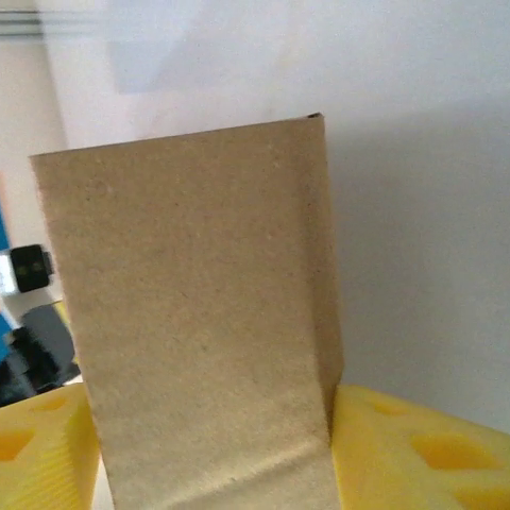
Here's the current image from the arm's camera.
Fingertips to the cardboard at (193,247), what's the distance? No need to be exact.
4 cm
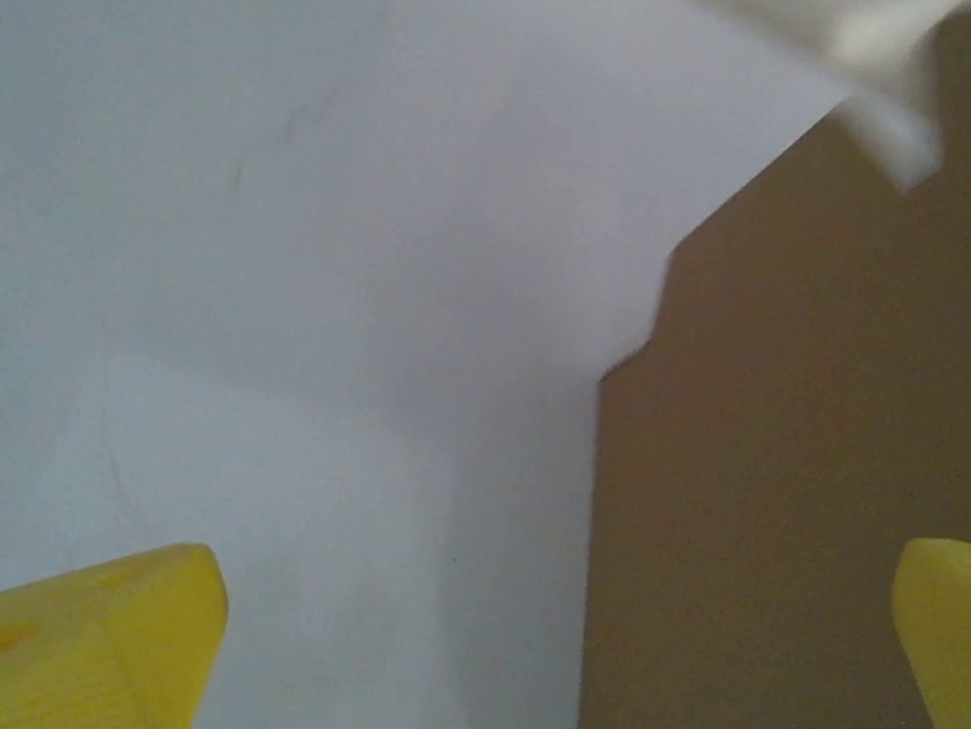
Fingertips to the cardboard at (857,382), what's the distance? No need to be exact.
12 cm
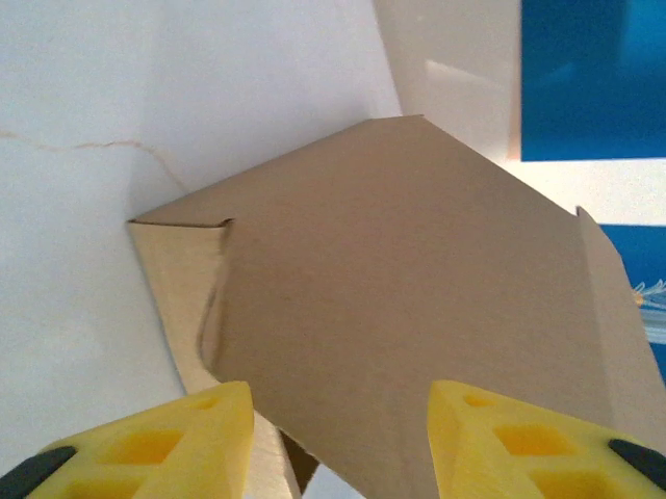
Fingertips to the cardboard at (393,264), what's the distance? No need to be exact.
9 cm
